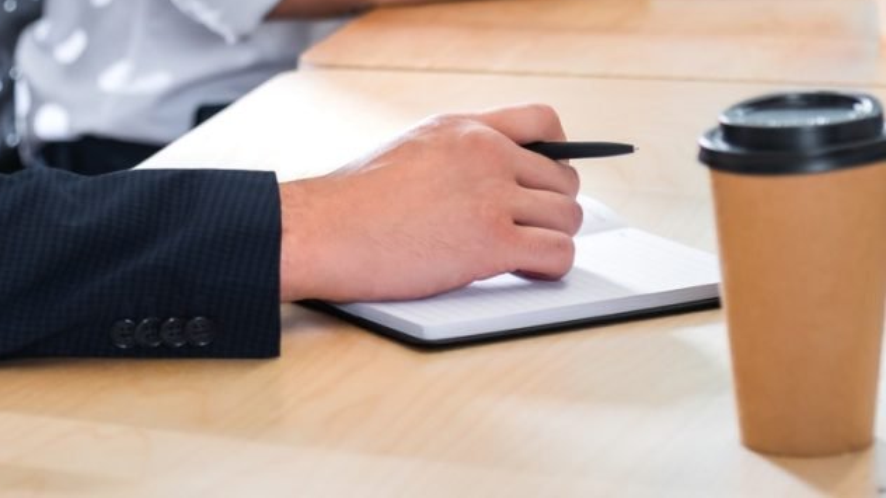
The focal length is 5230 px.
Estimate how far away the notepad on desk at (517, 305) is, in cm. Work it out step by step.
Edge pixels: (320, 308), (699, 249)
Physical size across the view ≈ 20.5 cm
Size in the image = √((699 - 320)² + (308 - 249)²) = 384 px
Distance from the camera = focal length · physical size / size in the image = 5230 · 20.5 / 384 = 279.2 cm
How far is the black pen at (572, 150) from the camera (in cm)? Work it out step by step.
Edge pixels: (524, 148), (635, 148)
Physical size across the view ≈ 6.2 cm
Size in the image = 635 - 524 = 111 px
Distance from the camera = focal length · physical size / size in the image = 5230 · 6.2 / 111 = 292.1 cm
